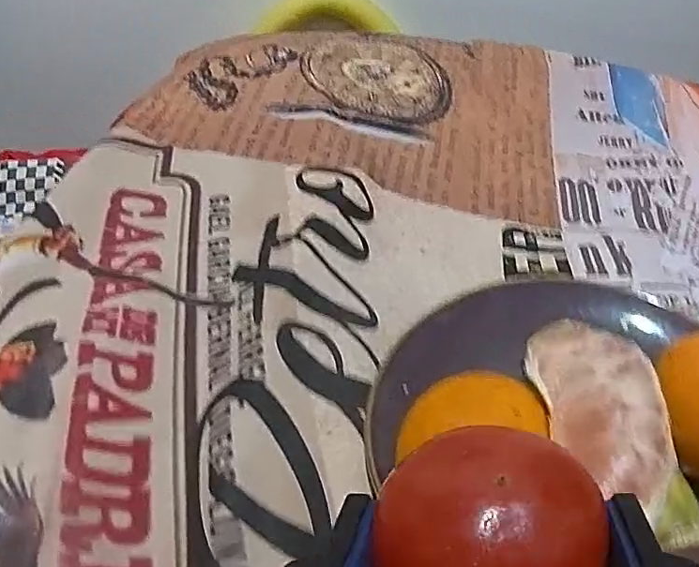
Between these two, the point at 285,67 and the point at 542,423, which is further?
the point at 285,67

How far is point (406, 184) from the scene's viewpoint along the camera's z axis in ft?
1.277

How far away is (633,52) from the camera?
1186 mm

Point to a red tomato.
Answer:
[491,540]

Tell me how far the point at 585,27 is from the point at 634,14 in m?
0.126

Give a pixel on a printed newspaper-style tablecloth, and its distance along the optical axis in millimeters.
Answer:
(23, 469), 198 millimeters

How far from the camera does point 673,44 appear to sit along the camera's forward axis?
116.1 cm

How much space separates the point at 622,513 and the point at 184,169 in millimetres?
341

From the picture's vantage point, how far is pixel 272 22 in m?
1.131

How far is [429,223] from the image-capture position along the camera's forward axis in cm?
36.5

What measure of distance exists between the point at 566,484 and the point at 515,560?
0.060 ft

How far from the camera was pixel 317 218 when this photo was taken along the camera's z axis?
33.0 cm

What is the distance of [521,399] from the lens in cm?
18.6

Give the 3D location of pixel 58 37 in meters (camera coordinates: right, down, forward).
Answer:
(-0.697, -0.569, 1.122)

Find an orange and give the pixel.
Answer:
(473, 410)

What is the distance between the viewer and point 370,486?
20.9 centimetres

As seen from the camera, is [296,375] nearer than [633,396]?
No

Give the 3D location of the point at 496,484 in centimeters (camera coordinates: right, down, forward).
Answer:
(2.5, 3.5, 9.4)

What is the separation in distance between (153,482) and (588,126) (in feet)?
1.440

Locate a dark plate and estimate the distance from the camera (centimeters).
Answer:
(437, 339), 25.5 centimeters

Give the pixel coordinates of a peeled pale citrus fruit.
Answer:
(610, 403)

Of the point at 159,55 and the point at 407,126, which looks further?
the point at 159,55
